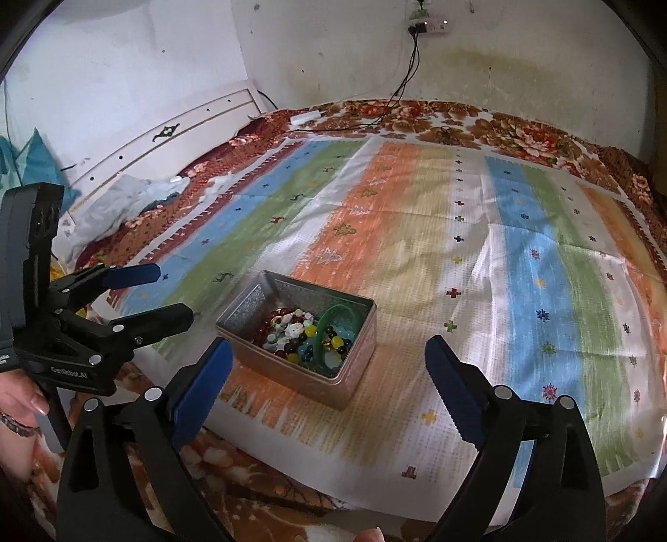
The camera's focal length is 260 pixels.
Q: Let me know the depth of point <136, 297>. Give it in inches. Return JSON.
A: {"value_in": 15}
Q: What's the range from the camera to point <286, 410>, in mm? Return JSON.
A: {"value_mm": 229}
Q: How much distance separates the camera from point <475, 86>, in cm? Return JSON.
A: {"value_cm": 72}
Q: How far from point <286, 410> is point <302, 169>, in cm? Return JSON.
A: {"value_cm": 61}
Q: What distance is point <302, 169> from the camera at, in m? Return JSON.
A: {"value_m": 0.66}
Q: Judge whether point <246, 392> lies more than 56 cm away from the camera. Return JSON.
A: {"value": false}
